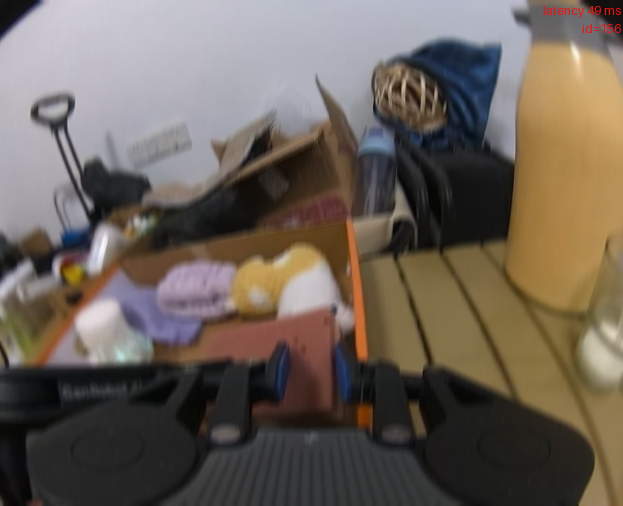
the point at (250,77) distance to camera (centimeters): 65.7
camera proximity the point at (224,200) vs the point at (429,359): point at (429,359)
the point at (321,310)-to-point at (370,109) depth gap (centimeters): 54.4
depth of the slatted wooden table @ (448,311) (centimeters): 24.7
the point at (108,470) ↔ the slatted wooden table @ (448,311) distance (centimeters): 26.8
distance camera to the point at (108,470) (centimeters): 3.6
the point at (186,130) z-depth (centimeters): 74.8
